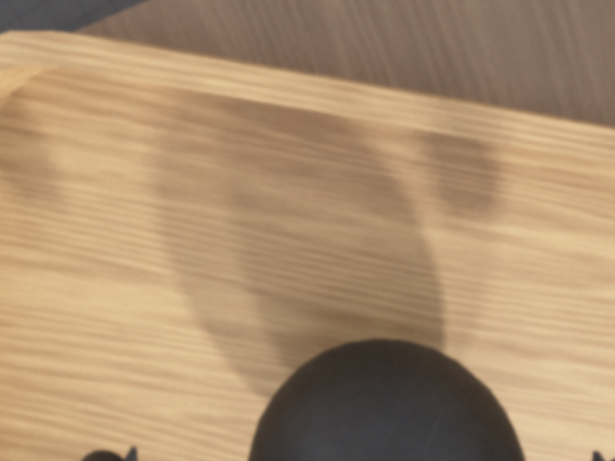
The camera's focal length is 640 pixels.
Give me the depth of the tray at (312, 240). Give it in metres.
0.177 m
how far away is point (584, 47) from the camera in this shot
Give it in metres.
0.163 m
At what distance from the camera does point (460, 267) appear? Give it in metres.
0.177 m
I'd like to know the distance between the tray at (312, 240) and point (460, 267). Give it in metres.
0.041 m
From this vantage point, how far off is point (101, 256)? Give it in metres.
0.180 m
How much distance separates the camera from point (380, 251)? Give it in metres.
0.176 m
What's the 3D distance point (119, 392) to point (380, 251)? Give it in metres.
0.088 m
